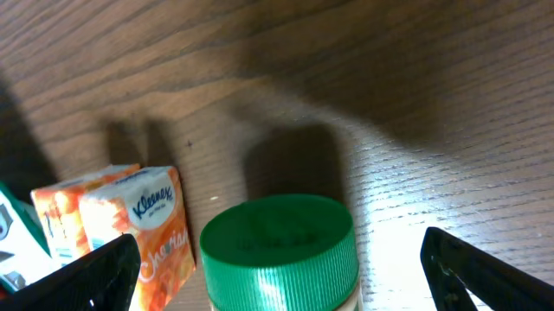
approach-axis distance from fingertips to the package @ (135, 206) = 1.6 in
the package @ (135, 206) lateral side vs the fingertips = left
